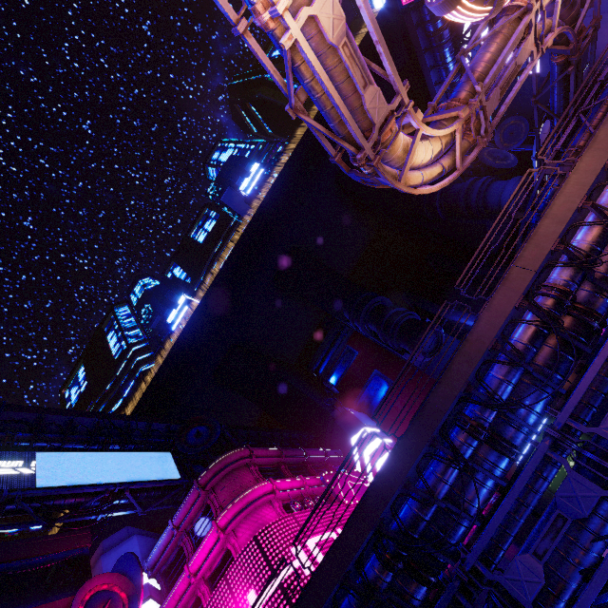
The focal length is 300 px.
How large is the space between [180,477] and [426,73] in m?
59.7

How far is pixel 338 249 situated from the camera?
2938 inches

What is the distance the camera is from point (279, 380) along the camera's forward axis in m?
64.7

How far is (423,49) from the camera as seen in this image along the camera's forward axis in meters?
38.8

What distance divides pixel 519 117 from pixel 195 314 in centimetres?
6506

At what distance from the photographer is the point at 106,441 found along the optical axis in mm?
32031

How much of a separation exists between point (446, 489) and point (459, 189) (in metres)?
52.1

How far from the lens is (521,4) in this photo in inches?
514

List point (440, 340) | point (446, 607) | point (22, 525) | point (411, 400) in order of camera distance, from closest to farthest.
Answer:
point (446, 607) → point (22, 525) → point (440, 340) → point (411, 400)

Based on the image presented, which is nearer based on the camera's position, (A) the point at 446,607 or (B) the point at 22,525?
(A) the point at 446,607

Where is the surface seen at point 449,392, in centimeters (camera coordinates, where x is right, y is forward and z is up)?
(447, 933, -273)

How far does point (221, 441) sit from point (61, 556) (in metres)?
14.9

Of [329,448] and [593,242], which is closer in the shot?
[593,242]

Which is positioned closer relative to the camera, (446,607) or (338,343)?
(446,607)

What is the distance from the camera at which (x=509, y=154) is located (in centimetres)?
3866

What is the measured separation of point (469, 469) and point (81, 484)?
3168cm

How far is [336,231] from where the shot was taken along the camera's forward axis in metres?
71.8

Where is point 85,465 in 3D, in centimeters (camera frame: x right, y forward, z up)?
(-2025, 2811, -1498)

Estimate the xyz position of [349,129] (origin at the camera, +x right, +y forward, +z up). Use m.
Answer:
(1.41, 9.48, 5.44)

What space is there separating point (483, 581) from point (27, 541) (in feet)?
99.1

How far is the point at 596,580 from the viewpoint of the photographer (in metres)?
7.57

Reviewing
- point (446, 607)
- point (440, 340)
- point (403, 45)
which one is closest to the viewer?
point (446, 607)

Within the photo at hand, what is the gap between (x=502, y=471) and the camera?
9875 mm
